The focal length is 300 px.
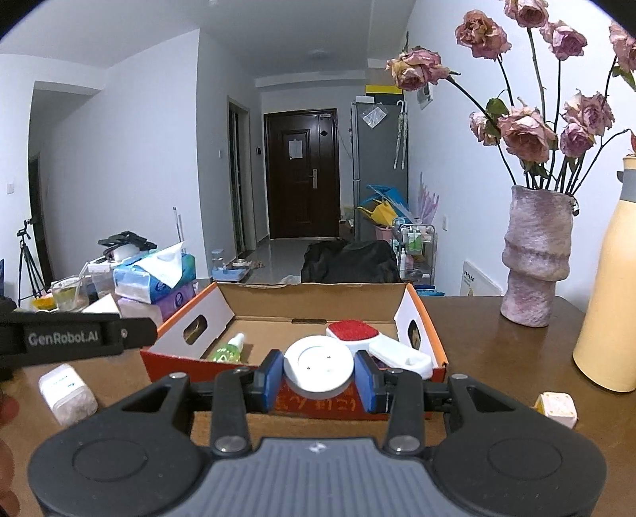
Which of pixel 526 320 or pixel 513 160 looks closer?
pixel 526 320

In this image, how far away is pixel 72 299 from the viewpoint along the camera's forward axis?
44.3cm

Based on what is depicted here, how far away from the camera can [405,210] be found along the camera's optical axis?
7.101 feet

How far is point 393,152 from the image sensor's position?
2.68m

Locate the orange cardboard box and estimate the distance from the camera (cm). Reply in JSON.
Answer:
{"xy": [431, 330], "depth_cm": 31.3}

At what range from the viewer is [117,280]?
43.8cm

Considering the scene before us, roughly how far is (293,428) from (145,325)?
0.638 feet

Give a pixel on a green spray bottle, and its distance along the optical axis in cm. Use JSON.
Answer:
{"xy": [229, 350], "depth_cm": 36.8}

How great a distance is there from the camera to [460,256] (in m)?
1.47

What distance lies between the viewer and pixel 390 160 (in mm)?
2716

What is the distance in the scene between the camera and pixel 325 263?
1.54 m

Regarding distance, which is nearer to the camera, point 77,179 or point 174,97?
point 174,97

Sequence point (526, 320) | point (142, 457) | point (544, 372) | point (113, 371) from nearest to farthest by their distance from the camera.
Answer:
point (142, 457) → point (544, 372) → point (113, 371) → point (526, 320)

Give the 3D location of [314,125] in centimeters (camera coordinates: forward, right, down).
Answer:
(415.6, -7.7, -254.6)

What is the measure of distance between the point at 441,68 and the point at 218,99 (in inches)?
128.01

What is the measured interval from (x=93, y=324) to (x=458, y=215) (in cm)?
166.9

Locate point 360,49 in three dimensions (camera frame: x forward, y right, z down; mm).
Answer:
(2774, 512, -2958)

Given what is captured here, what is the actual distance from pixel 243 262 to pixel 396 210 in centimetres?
174.8

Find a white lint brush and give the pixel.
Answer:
(360, 344)

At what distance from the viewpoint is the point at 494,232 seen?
106.2cm
